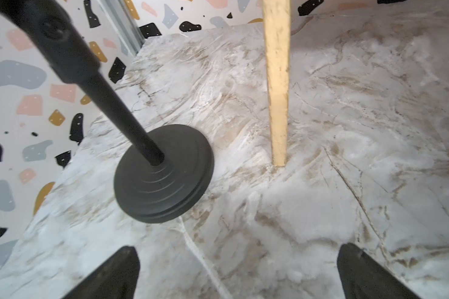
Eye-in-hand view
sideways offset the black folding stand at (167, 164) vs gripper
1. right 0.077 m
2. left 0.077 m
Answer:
2.
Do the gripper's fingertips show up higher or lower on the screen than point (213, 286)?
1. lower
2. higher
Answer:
2.
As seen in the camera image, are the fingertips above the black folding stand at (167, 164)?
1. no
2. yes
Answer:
1.
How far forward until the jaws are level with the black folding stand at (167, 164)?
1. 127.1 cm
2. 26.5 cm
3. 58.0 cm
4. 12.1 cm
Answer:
4.
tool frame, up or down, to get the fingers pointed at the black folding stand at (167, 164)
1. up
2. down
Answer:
2.
